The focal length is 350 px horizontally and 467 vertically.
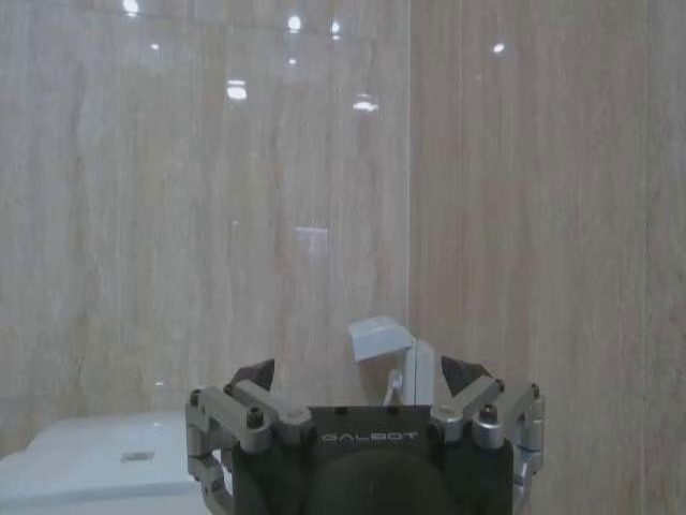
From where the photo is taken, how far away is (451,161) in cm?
56.1

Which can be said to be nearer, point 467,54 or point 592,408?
point 592,408

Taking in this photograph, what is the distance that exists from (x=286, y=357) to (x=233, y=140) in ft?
1.152

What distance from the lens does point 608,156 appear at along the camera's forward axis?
0.280 m

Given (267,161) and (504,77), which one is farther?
(267,161)

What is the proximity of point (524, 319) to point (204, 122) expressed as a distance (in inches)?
25.40

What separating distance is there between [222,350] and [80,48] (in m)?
0.538

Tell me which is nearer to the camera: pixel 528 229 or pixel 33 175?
pixel 528 229

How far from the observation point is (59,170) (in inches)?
26.47

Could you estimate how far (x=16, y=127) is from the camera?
2.198ft

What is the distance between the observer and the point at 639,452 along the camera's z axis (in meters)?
0.249

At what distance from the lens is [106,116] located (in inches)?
27.16

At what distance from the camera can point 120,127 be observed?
0.691 m

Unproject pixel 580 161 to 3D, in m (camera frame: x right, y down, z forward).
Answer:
(0.206, -0.066, 0.308)

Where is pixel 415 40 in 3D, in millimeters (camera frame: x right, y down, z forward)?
(143, -356, 747)

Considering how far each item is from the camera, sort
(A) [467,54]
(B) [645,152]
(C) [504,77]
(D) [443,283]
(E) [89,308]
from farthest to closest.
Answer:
1. (E) [89,308]
2. (D) [443,283]
3. (A) [467,54]
4. (C) [504,77]
5. (B) [645,152]

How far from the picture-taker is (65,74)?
2.256ft

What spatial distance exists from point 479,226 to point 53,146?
0.796 metres

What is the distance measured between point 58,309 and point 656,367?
871 millimetres

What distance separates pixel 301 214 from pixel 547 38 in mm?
481

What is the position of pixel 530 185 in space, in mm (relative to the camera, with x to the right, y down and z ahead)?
(195, -61, 374)

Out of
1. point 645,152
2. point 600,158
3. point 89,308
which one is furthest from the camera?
point 89,308

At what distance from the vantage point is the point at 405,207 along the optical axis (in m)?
0.744
